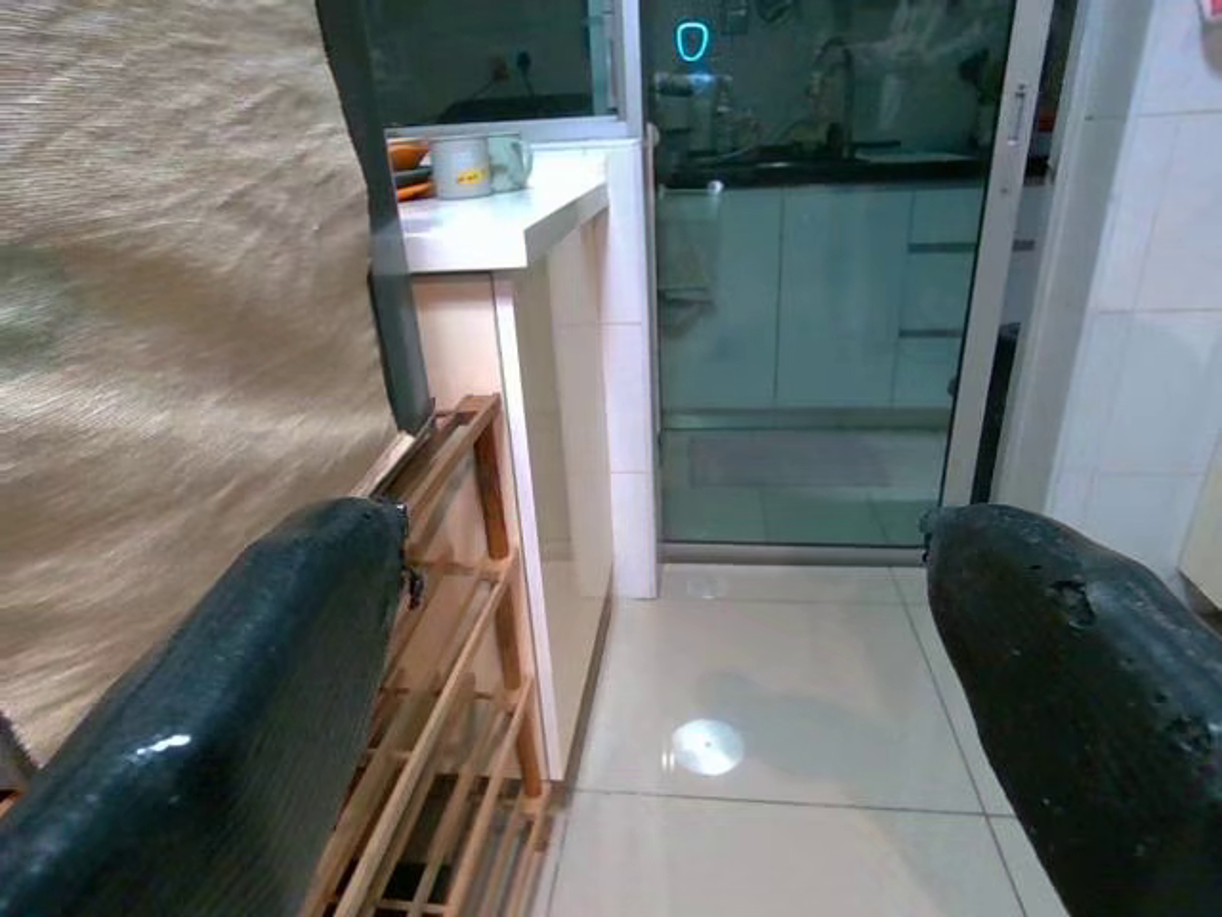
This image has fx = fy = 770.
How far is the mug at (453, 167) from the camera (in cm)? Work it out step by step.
Real size ≈ 6.9 cm
Opposite edges: (433, 169), (488, 165)
Apparent size = √((488 − 433)² + (169 − 165)²) = 55 px
Distance = focal length × real size ÷ apparent size = 770 × 6.9 ÷ 55 = 96.6 cm
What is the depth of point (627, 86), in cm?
103.1
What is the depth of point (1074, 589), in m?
0.071
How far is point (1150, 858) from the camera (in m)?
0.062
